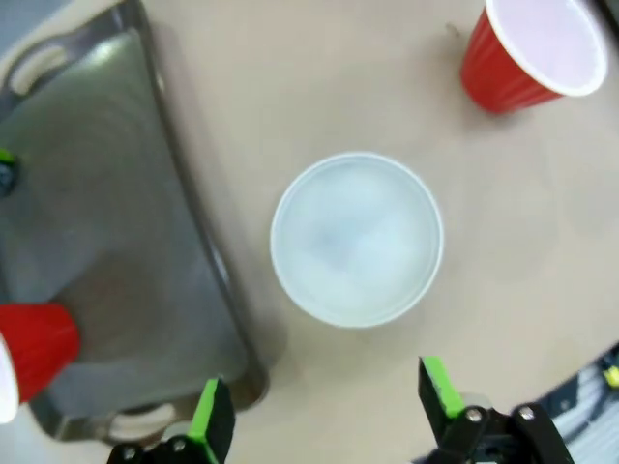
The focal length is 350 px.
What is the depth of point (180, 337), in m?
0.268
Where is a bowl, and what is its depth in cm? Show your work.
Pixel: (357, 241)
Endpoints: (356, 152), (356, 328)
Apparent span = 328 − 152 = 176 px
True span ≈ 13.7 cm
Distance from the camera = focal length × true span / apparent span = 350 × 13.7 / 176 = 27.2 cm
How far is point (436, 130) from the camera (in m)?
0.274
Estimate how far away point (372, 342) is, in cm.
28.1
